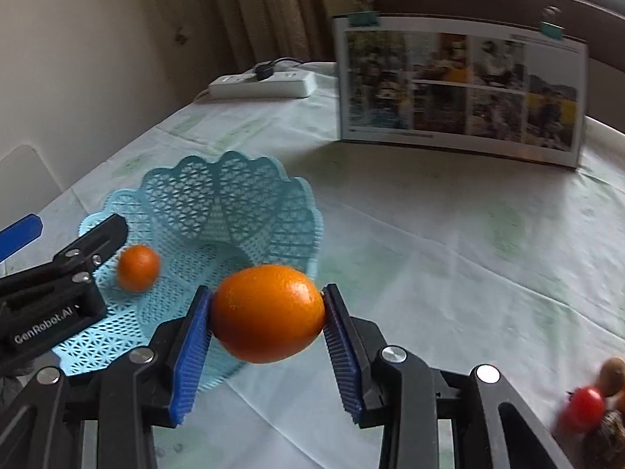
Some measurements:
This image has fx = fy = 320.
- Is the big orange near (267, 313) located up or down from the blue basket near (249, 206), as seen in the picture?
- down
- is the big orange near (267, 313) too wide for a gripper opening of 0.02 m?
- yes
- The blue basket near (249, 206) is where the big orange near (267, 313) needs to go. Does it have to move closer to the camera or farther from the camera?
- farther
